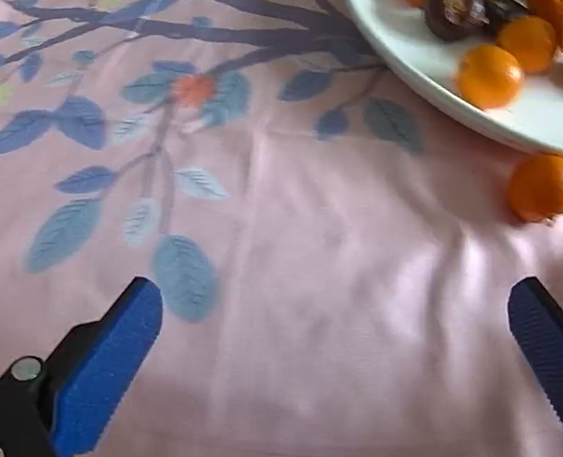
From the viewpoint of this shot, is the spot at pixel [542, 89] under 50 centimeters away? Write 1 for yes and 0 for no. 1
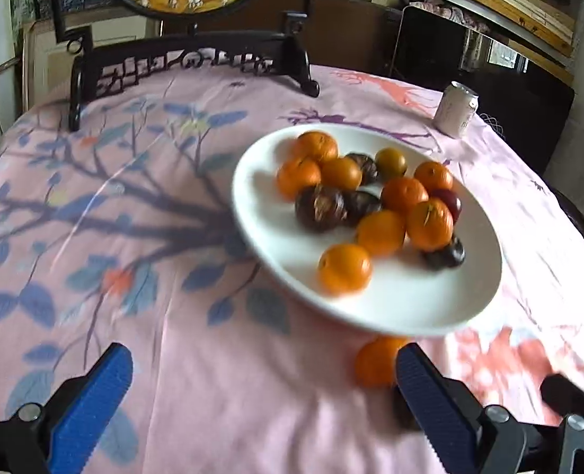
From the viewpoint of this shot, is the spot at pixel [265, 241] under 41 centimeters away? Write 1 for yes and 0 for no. 1
